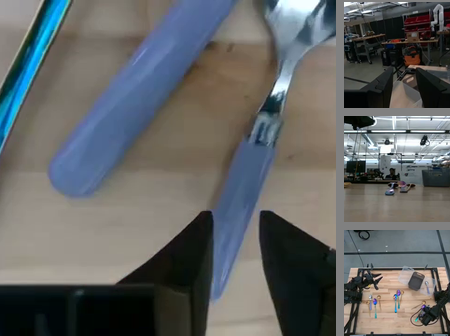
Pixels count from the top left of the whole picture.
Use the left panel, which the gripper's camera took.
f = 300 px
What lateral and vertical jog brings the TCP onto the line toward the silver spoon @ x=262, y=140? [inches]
Right 0.3 in, up 1.1 in.
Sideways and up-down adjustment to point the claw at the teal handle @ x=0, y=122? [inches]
Left 2.9 in, up 1.5 in.
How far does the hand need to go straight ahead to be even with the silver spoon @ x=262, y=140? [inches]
0.2 in.
